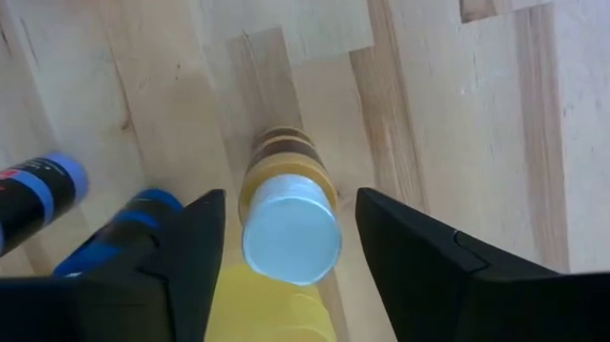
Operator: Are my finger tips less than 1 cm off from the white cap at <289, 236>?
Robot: no
